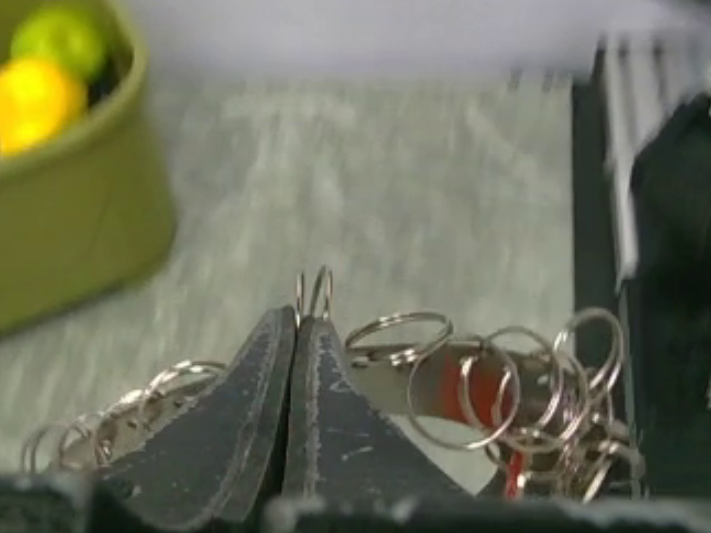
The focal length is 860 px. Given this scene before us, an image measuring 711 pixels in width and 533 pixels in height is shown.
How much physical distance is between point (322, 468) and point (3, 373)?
577 millimetres

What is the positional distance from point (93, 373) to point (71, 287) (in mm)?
62

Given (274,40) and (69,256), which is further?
(274,40)

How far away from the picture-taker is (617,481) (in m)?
0.49

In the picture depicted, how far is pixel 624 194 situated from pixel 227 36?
16.11 inches

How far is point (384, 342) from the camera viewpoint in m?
0.59

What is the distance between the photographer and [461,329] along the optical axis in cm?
59.0

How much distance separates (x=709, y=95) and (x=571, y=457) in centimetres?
21.4

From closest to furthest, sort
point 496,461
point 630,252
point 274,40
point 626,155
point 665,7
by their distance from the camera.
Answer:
1. point 496,461
2. point 630,252
3. point 626,155
4. point 665,7
5. point 274,40

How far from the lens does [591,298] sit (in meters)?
0.60

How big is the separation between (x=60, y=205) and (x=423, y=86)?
1.187 ft

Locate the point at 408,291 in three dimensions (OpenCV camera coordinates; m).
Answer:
(0.037, 0.018, 0.616)

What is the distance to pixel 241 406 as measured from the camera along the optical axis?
0.10 metres

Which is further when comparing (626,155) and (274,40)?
(274,40)

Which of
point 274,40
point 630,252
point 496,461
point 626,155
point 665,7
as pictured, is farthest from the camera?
point 274,40

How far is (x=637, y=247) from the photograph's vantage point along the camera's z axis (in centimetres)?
60.6

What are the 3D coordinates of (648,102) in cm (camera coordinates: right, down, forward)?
(24.6, -13.8, 72.3)

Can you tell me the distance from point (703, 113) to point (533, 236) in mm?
188

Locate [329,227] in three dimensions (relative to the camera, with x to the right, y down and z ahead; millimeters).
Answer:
(-21, -30, 666)

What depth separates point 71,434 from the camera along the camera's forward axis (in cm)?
56.2

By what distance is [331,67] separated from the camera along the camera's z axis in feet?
2.76

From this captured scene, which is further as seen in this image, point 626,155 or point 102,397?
point 626,155

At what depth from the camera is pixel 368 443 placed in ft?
0.30
